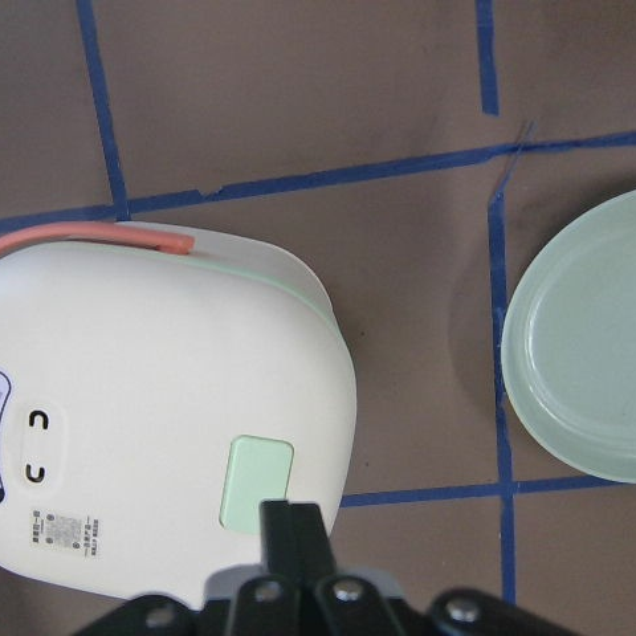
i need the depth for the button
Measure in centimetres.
25.3 centimetres.

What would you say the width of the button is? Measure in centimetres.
2.5 centimetres.

